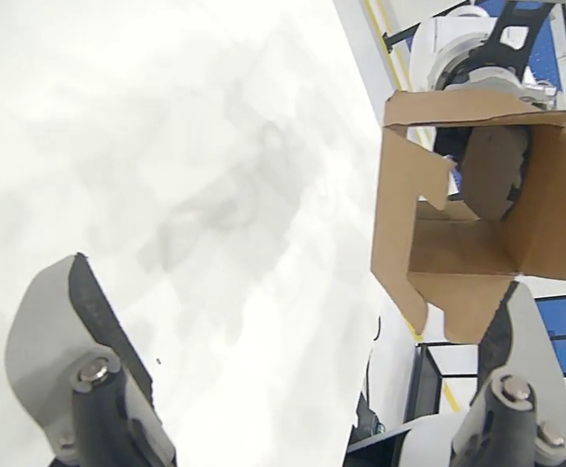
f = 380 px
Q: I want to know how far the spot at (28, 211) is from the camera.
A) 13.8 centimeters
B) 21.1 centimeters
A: B)
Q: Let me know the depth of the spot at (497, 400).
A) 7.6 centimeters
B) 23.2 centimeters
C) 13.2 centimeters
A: A)
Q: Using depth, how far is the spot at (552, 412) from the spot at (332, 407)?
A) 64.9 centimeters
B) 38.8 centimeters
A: B)
